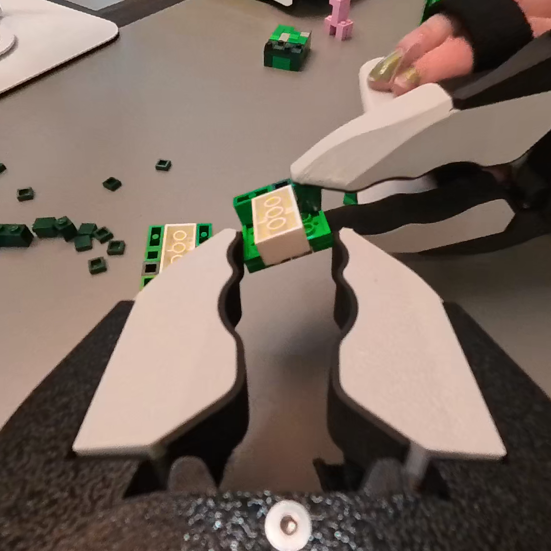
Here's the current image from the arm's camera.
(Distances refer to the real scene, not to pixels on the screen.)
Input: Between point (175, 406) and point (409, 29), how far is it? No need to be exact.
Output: 46 centimeters
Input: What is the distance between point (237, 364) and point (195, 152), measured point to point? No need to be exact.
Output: 21 centimeters
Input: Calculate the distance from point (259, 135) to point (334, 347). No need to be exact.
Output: 17 centimeters
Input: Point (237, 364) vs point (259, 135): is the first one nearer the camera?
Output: yes
